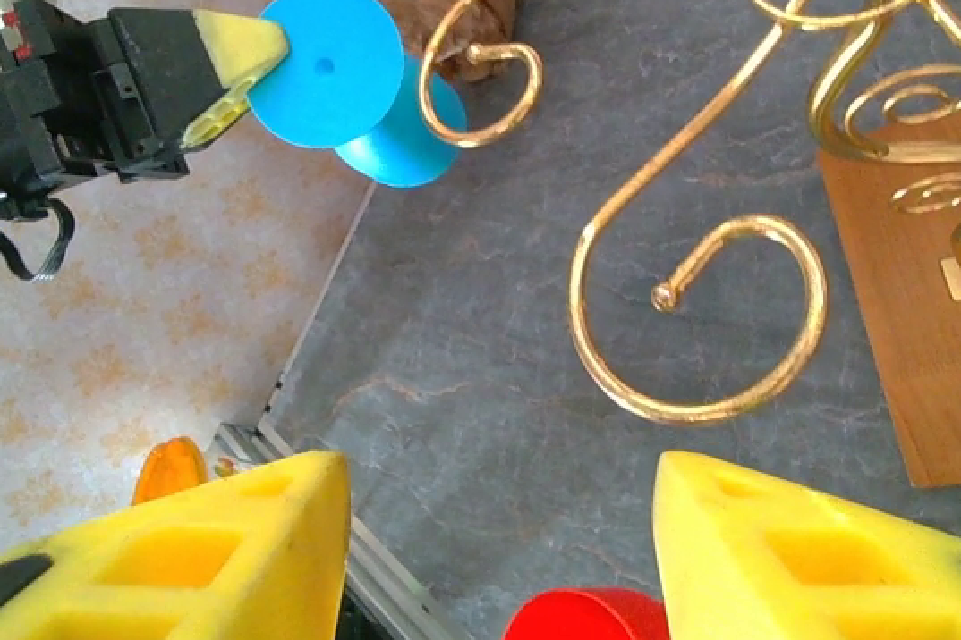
Query: What is the remaining forward travel for the fingers to reach the red bowl near (591, 621)? In meters, please.
Result: 0.163 m
Query: Could you tell me how far to the left or right the red bowl near (591, 621) is from the fingers? In meters, please.
Result: 0.046 m to the right
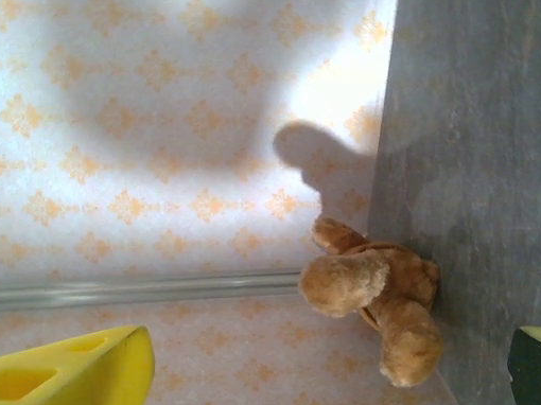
Query: What is the remaining forward travel for the fingers to reach the brown teddy bear near (380, 279)? In meters, please.
Result: 0.297 m
Query: Could you tell me how far to the left or right the brown teddy bear near (380, 279) is from the fingers? In meters, please.
Result: 0.060 m to the right
